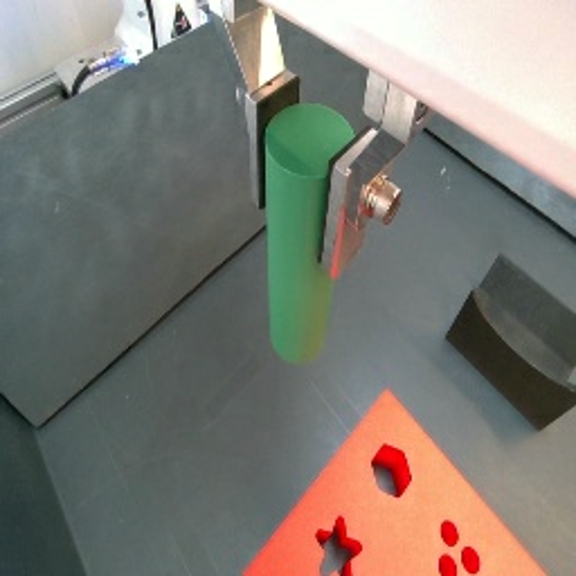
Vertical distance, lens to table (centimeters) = 37.6
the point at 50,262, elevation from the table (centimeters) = 8.4
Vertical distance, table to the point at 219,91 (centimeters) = 11.5
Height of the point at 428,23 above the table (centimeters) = 34.3
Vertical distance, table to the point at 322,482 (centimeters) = 4.9
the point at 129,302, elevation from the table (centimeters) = 3.0
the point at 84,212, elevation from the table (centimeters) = 9.7
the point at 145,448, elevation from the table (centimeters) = 0.0
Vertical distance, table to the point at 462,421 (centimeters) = 0.0
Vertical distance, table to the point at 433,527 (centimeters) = 5.0
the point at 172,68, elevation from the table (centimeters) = 14.5
